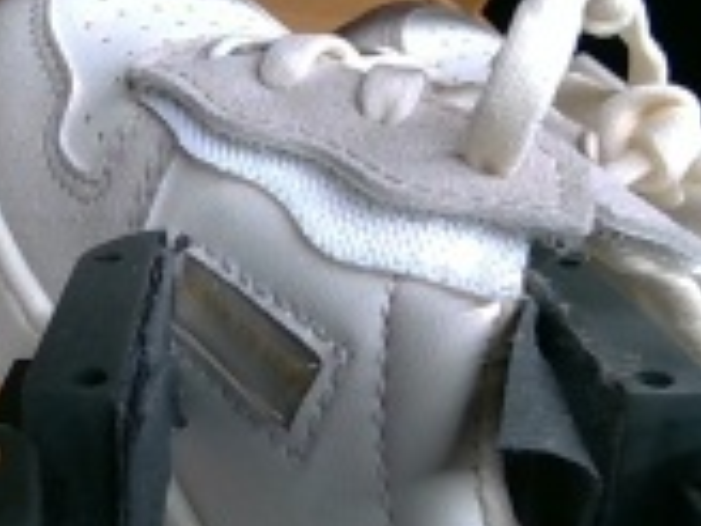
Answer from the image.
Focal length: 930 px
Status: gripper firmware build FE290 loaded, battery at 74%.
### How far into the scene is the spot at pixel [151, 173], counting from the camera? Give it in centimetres. Round it. Format: JSON
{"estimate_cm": 11}

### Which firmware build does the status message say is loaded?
The loaded firmware build is FE290.

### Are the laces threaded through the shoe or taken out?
The laces are threaded through the shoe.

### Which is the more faraway one, the spot at pixel [515, 126] or the spot at pixel [698, 23]? Format: JSON
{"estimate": "spot at pixel [698, 23]"}

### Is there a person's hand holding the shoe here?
No, there isn't

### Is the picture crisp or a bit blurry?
A bit blurry

### Let me know the depth of the little metal tag @ [254, 335]. Give it in centimetres. Round it. Format: JSON
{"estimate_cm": 10}

### Determine the distance from the little metal tag @ [254, 335] to the spot at pixel [515, 126]. Give it in centimetres. Round it. Format: JSON
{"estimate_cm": 3}

